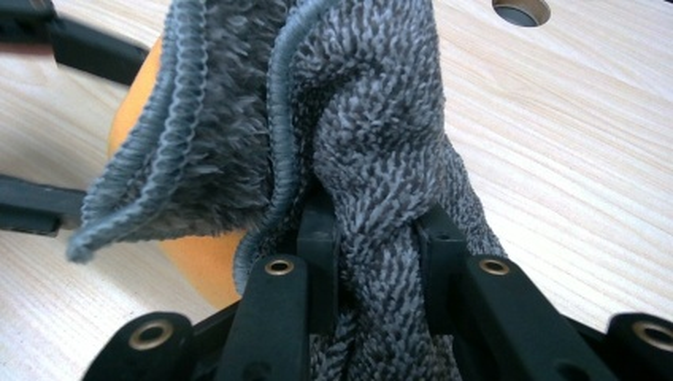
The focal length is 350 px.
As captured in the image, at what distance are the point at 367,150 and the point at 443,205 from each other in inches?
1.48

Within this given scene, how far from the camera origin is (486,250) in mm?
105

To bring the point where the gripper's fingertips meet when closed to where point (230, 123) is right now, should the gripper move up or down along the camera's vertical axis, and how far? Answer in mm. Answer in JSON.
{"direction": "up", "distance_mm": 22}

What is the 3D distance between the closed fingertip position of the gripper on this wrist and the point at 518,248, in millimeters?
135

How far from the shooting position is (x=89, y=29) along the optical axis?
0.150m

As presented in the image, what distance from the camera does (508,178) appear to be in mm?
221

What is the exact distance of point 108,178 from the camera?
0.080m

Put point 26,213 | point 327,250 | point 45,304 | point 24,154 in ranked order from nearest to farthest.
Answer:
point 327,250, point 26,213, point 45,304, point 24,154

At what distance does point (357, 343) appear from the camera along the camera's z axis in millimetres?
77

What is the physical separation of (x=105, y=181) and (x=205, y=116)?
0.095ft

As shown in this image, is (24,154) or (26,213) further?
(24,154)

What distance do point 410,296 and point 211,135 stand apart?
0.057 m

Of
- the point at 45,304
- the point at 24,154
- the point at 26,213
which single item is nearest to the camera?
the point at 26,213

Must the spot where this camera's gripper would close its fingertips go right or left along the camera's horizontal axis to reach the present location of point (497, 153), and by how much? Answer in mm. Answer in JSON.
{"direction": "right", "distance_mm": 99}

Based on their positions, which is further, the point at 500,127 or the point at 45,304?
the point at 500,127

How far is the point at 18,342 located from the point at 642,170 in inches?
14.80

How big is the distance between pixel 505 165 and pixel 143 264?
22.7cm

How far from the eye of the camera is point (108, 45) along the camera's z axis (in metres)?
0.150

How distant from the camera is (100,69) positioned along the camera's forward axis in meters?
0.155

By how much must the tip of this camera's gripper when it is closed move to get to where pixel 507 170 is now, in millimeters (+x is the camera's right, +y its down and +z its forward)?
(103, -19, 111)

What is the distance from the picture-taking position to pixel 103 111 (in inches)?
9.06

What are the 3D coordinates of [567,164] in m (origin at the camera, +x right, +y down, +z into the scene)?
(0.154, -0.017, 0.228)

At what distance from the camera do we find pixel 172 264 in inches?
7.43

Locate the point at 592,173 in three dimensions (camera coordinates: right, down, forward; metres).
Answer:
(0.169, -0.011, 0.226)

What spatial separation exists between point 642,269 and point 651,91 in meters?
0.149

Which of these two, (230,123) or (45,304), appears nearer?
(230,123)

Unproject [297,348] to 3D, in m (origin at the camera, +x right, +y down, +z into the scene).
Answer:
(-0.006, 0.023, 0.050)
